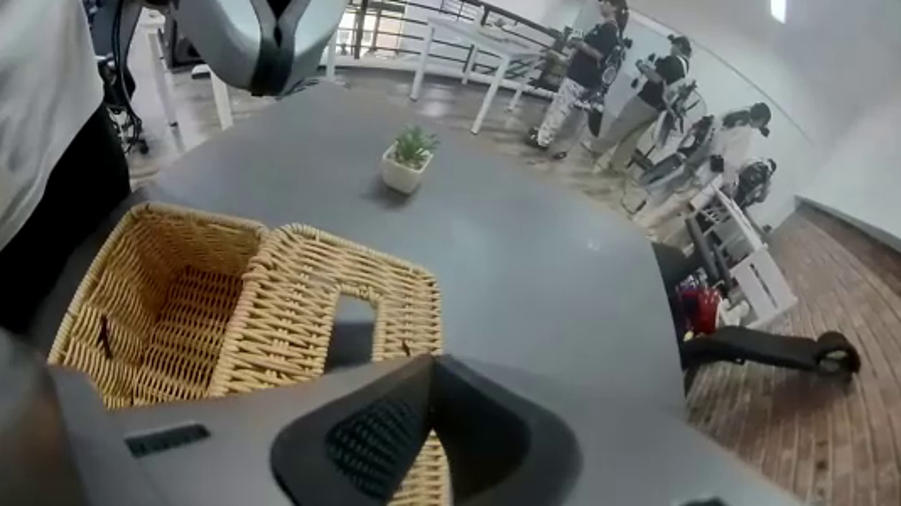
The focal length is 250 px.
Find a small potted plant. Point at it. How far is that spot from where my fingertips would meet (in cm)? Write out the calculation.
Where the fingertips would meet: at (416, 351), depth ≈ 10.7 cm
Small potted plant: at (410, 154), depth ≈ 30.4 cm
Ahead = object depth − fingertip depth = 30.4 − 10.7 = 19.7 cm
Right of the fingertips ≈ -1.9 cm
Down from the fingertips ≈ -14.8 cm
Straight-line distance = √(ahead² + right² + down²) = √(19.7² + (-1.9)² + (-14.8)²) = 24.7 cm
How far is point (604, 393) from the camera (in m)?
0.228
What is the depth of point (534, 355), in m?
0.243
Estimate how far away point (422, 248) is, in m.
0.291
